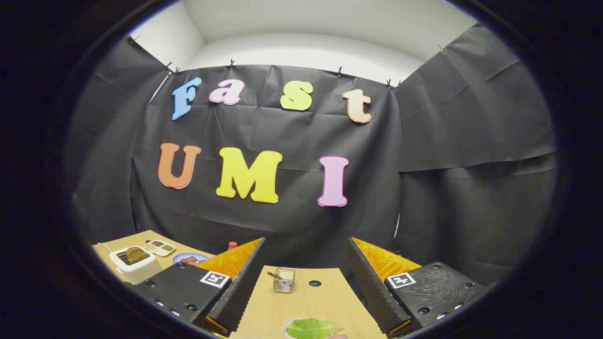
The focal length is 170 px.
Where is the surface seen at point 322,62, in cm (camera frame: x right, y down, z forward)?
(14.1, -91.7, 97.8)

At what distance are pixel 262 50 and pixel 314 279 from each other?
178.3 centimetres

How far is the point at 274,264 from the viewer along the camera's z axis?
2.656 feet

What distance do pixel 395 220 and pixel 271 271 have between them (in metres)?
0.76

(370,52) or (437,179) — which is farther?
(370,52)

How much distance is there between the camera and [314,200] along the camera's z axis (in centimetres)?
86.6

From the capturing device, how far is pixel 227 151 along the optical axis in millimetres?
874

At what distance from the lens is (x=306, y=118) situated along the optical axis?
0.92 meters

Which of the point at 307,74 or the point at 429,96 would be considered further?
the point at 307,74

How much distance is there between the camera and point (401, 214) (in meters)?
0.79

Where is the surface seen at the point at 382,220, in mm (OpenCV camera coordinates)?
(466, 345, 839)

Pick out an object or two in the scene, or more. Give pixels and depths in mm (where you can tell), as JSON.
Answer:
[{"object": "wooden table", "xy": [332, 299]}, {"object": "blue plate", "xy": [190, 258], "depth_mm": 554}, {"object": "green leaf", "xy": [311, 328]}, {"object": "white divided dish", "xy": [160, 247]}, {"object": "white toaster", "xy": [131, 261]}, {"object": "small open metal can", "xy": [283, 280], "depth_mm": 496}]

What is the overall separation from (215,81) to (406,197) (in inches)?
59.61

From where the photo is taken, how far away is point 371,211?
33.74 inches

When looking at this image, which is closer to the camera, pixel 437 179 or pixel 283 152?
pixel 437 179

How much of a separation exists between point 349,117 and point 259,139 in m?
0.55

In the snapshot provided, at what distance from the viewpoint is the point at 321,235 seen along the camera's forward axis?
857mm

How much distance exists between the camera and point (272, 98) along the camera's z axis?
91.5 cm
